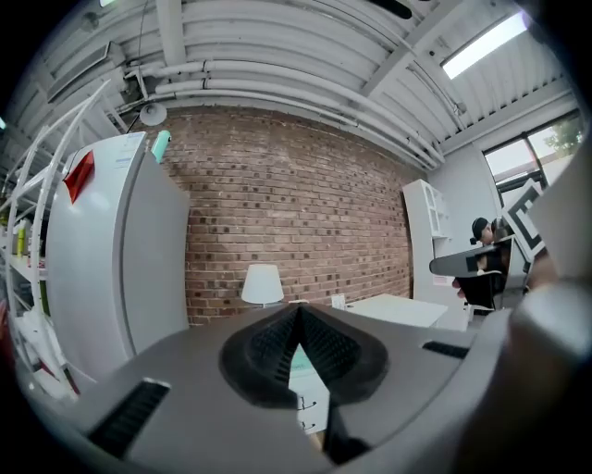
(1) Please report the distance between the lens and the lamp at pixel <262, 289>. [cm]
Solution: Looking through the camera, the lamp at pixel <262, 289> is about 58.0 cm away.
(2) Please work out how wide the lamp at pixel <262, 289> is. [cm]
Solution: The breadth of the lamp at pixel <262, 289> is about 17.6 cm.
